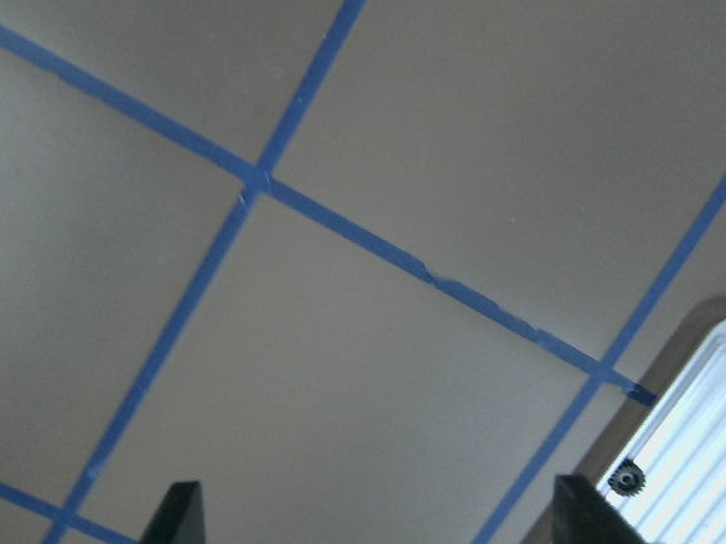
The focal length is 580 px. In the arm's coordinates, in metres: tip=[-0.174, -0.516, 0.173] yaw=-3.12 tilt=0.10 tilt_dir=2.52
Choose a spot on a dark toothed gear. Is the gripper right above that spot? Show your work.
Dark toothed gear: pixel (628, 481)
Spot straight below the gripper: (327, 330)
Gap right in the picture ≈ 0.189 m
Gap up in the picture ≈ -0.104 m
Picture right, in the arm's axes = (cos(yaw), sin(yaw)) = (cos(-3.12), sin(-3.12)) = (-1.000, -0.022)
Picture up, in the arm's axes = (-sin(yaw), cos(yaw)) = (0.022, -1.000)
Move = gap right · picture right + gap up · picture up = 0.189 · (-1.000, -0.022) + (-0.104) · (0.022, -1.000) = (-0.191, 0.100) m
New position = tip + move = (-0.174, -0.516) + (-0.191, 0.100) = (-0.365, -0.416) m
Length of the move = √((-0.191)² + 0.100²) = 0.216 m
Lined up (within 0.02 m)? 0.216 ≥ 0.02, so no
